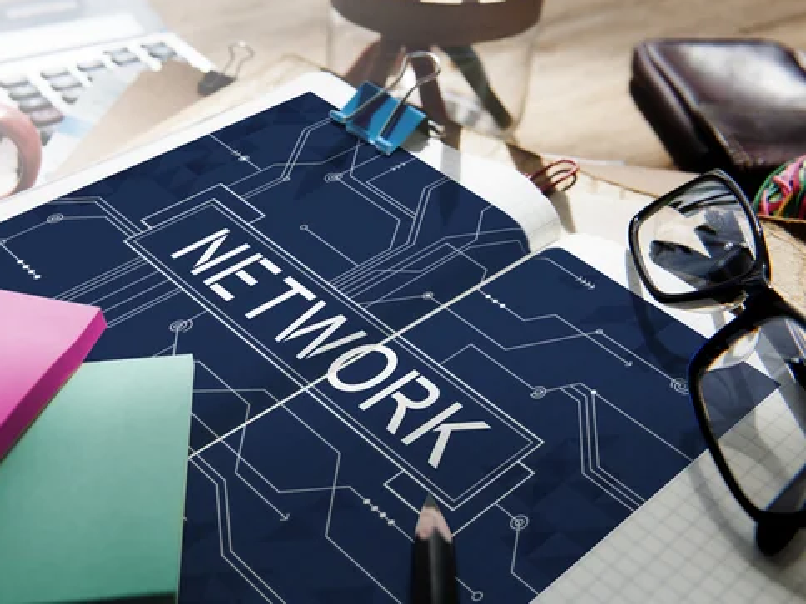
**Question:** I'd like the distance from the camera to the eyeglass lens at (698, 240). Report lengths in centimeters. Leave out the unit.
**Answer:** 61.9

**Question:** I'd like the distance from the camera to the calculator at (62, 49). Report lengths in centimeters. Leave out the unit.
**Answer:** 77.5

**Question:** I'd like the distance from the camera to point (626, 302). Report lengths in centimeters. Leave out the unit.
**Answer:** 57.9

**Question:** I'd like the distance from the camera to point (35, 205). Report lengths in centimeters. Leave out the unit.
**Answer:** 61.0

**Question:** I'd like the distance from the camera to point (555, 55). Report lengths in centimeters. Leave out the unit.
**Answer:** 86.8

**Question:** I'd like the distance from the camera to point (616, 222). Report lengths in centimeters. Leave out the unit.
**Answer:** 63.6

